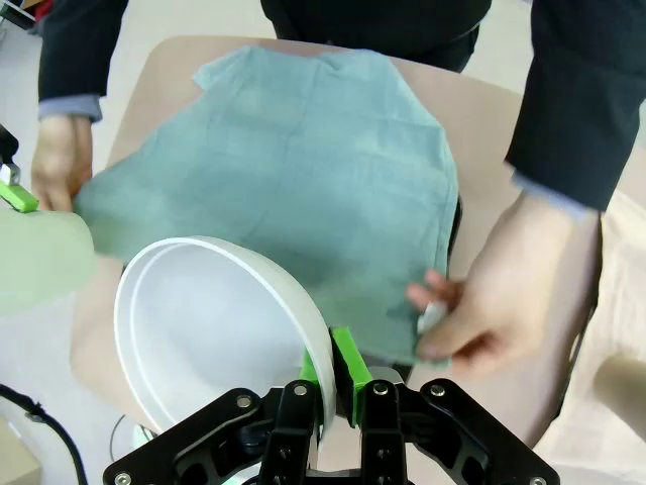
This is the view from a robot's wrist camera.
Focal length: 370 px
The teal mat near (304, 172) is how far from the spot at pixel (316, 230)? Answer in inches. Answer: 2.9 inches.
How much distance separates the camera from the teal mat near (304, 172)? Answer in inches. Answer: 16.9 inches.
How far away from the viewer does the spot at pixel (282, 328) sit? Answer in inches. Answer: 6.5 inches.
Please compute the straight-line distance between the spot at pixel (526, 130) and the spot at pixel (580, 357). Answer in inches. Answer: 12.1 inches.
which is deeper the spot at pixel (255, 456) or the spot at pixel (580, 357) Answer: The spot at pixel (580, 357).
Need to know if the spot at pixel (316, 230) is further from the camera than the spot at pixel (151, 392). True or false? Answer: True.
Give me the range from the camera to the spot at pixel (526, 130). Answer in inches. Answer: 8.4 inches.
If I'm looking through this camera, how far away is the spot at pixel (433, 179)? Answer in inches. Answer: 15.5 inches.
